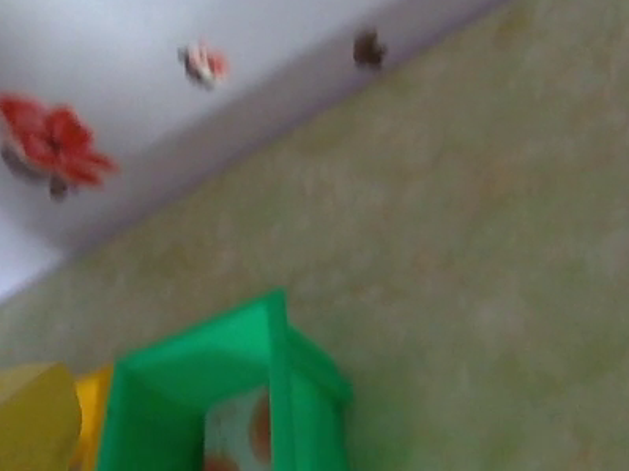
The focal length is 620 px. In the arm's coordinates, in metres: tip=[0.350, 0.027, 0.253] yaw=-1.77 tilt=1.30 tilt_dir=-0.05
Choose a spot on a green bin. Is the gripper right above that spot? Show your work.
Green bin: pixel (161, 399)
Where the gripper would land: below the image
Gap right in the image ≈ -0.249 m
Gap up in the image ≈ 0.131 m
Image right, in the arm's axes = (cos(yaw), sin(yaw)) = (cos(-1.77), sin(-1.77)) = (-0.198, -0.980)
Image up, in the arm's axes = (-sin(yaw), cos(yaw)) = (0.980, -0.198)
Move = gap right × image right + gap up × image up = -0.249 × (-0.198, -0.980) + 0.131 × (0.980, -0.198) = (0.178, 0.218) m
Target = tip + move = (0.350, 0.027) + (0.178, 0.218) = (0.528, 0.245) m
Length of the move = √(0.178² + 0.218²) = 0.281 m
Lined up (within 0.02 m)? 0.281 ≥ 0.02, so no
